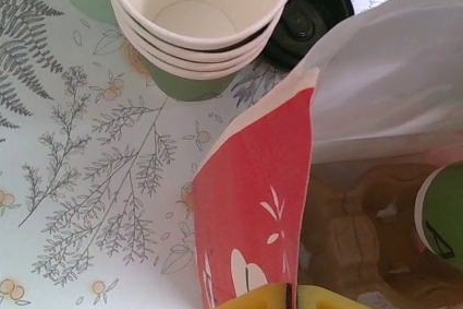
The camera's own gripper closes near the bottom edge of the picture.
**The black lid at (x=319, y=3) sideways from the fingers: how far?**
Right: 2.7 cm.

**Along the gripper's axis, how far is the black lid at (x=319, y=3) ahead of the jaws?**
30.5 cm.

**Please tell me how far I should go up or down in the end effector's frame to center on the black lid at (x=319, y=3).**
Up: 2.8 cm.

